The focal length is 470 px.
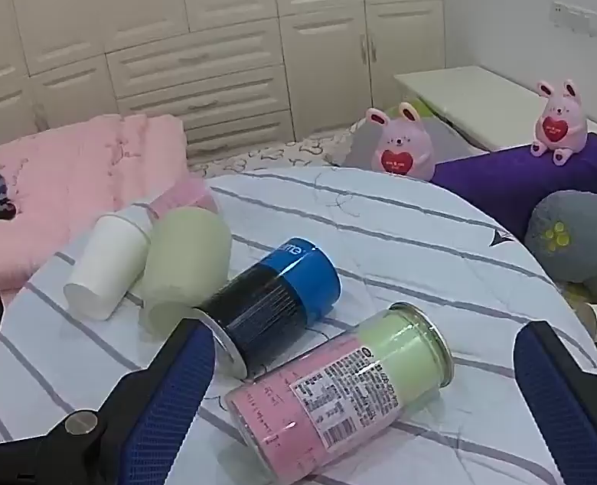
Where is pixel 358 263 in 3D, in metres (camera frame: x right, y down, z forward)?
(0.057, 0.020, 0.446)

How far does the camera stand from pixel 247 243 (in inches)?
19.72

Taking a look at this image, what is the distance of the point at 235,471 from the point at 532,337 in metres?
0.24

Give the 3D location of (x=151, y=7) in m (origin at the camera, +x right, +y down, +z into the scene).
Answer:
(-0.656, -0.979, 1.775)

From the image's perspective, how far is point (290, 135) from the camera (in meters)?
2.20

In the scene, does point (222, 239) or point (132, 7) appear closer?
point (222, 239)

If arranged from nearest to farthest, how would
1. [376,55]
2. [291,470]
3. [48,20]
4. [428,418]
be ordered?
[291,470] → [428,418] → [48,20] → [376,55]

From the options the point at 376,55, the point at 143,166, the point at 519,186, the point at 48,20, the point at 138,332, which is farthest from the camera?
the point at 376,55

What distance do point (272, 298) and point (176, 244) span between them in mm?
110

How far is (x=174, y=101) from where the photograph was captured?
201.2 cm

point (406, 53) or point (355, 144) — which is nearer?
point (355, 144)

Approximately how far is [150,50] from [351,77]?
93.3cm

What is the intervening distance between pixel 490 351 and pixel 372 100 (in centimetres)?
201.5

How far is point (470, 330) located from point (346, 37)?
1.93m

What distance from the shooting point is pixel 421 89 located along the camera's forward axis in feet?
5.25

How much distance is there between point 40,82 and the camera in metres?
1.83

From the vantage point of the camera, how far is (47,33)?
1.73 meters

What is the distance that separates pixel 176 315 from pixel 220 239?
8.5 cm

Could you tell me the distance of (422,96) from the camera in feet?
5.11

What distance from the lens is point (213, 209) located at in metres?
0.52

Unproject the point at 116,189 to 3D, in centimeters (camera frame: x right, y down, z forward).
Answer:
(-46.5, -12.7, 113.7)

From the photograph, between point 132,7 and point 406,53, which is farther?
point 406,53

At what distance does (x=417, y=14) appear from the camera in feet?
6.49
